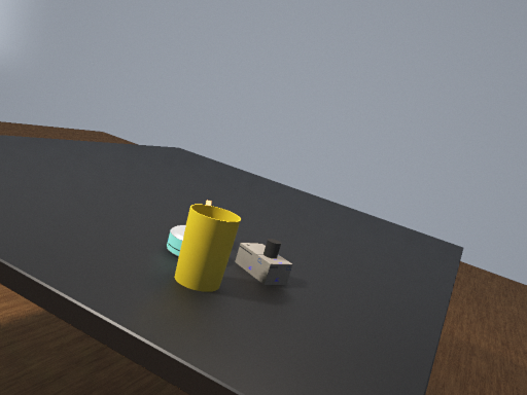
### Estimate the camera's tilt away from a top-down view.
approx. 80 deg

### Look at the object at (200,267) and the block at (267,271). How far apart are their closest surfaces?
approx. 3.1 inches

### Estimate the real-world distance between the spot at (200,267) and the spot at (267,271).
approx. 5.2 inches

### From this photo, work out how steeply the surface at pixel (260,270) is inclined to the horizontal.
approx. 90 deg

